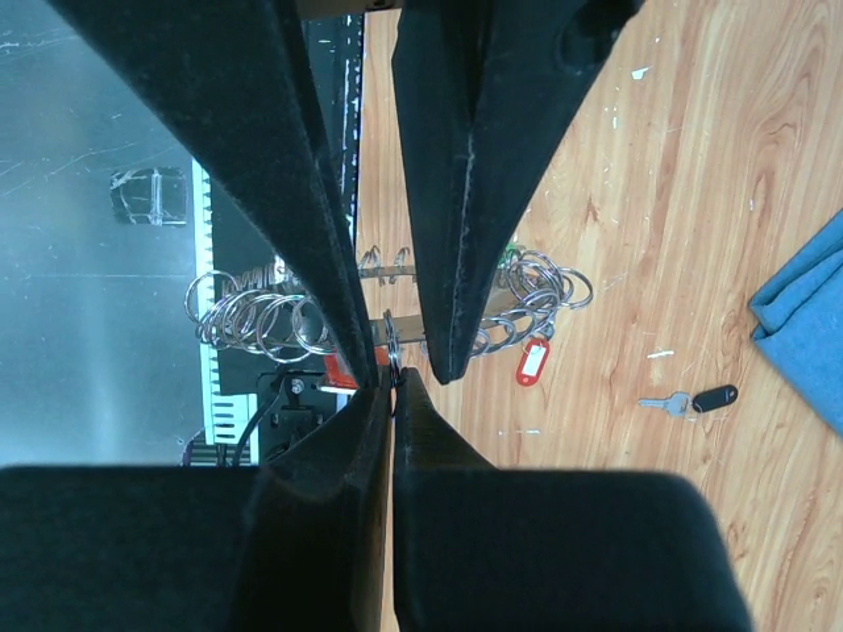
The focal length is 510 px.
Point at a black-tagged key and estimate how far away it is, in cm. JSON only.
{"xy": [721, 395], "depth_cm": 50.6}
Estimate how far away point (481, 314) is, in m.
0.100
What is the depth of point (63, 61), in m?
0.377
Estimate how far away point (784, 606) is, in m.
0.595
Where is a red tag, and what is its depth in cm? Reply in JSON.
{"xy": [536, 352], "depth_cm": 47.7}
